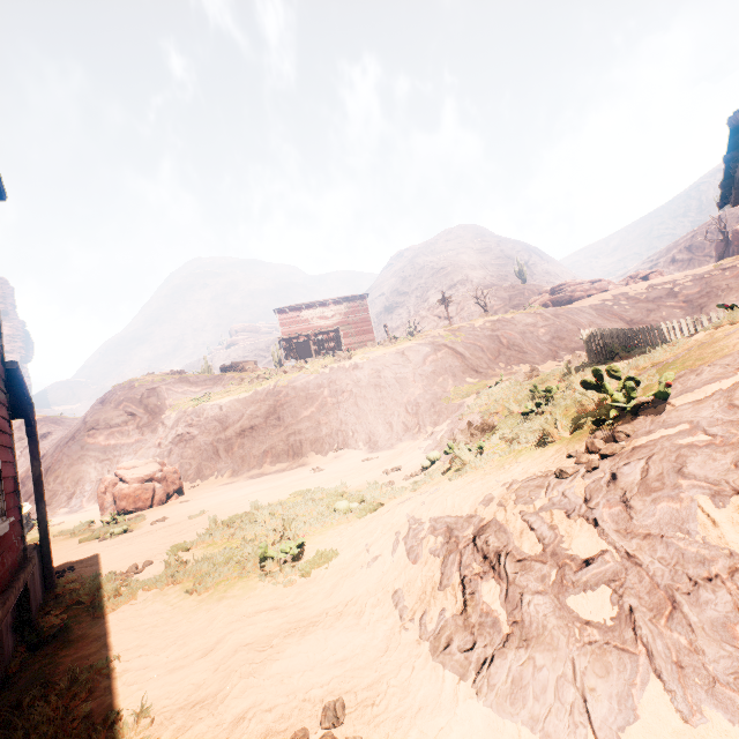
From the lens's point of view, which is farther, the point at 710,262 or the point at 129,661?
the point at 710,262

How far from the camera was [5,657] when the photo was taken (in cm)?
435

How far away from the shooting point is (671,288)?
28.9m

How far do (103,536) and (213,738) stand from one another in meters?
10.6

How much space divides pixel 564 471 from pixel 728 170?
10.7 m

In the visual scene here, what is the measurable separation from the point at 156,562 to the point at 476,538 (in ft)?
22.5

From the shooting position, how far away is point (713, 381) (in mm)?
3480

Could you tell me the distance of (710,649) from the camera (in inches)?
77.2

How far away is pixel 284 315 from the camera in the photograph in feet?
130

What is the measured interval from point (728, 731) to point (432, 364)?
21.2 m

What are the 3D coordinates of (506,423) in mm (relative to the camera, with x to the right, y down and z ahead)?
(3046, 1195, 8227)

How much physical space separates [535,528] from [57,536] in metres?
16.2

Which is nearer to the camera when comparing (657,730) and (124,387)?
(657,730)

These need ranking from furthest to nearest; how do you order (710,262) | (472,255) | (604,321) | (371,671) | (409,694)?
(472,255)
(710,262)
(604,321)
(371,671)
(409,694)

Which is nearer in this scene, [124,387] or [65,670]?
[65,670]

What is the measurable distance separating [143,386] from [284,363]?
12160 mm

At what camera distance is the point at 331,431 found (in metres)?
20.3

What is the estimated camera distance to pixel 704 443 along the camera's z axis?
2.88 m

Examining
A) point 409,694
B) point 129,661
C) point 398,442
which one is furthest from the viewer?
point 398,442

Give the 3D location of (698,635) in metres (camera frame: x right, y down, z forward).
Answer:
(1.81, 1.46, 2.03)

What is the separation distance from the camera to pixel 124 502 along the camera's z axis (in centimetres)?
1462

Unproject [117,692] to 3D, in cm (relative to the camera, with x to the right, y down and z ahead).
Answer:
(-244, 312, 357)

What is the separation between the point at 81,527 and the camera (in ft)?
43.3
